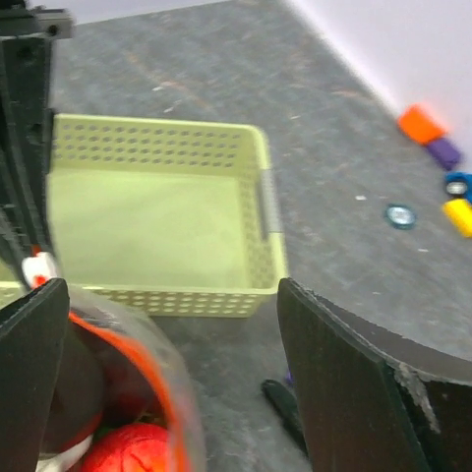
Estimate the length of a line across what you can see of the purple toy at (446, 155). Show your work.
Physical size ≈ 4.6 cm
Opposite edges: (432, 141), (456, 164)
Size in pixels = √((456 - 432)² + (164 - 141)²) = 33 px
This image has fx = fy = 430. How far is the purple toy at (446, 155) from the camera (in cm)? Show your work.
Depth = focal length × physical size / size in pixels = 430 × 4.6 / 33 = 59.9 cm
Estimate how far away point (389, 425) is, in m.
0.071
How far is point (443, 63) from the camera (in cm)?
57.9
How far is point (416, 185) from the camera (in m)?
0.572
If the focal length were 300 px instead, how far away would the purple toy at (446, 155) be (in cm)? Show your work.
Depth = focal length × physical size / size in pixels = 300 × 4.6 / 33 = 41.8 cm
